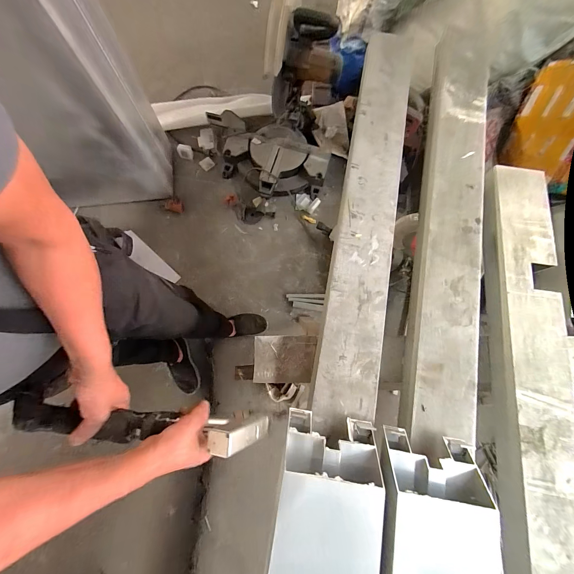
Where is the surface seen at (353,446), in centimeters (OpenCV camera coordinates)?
(11.1, 26.6, 44.7)

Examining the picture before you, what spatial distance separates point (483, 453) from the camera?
1.08 metres

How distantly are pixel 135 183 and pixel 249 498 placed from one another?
4.635 feet

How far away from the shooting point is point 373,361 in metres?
0.52

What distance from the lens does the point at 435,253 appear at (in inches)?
22.98

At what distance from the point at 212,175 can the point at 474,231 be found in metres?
1.20

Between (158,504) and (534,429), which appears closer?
(534,429)

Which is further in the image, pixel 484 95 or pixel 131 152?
pixel 131 152

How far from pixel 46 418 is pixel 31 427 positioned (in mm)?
20

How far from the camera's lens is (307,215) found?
1316 millimetres

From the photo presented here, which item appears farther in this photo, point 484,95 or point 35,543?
point 484,95

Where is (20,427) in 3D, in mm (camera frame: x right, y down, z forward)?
(-405, 214, 407)

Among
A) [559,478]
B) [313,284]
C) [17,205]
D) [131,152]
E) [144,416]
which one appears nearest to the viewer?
[17,205]

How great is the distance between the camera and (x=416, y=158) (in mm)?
1211

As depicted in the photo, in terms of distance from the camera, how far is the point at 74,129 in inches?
36.48

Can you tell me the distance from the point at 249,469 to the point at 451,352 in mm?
952

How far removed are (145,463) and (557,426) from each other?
2.322ft

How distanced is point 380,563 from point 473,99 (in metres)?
0.97

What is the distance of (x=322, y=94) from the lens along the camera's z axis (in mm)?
1457

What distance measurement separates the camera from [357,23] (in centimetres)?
117.4

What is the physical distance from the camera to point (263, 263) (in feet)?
4.26

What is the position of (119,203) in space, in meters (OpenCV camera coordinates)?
(-0.801, -0.401, 1.282)

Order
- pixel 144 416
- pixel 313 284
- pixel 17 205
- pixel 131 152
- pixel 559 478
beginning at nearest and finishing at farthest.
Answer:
1. pixel 17 205
2. pixel 144 416
3. pixel 559 478
4. pixel 131 152
5. pixel 313 284
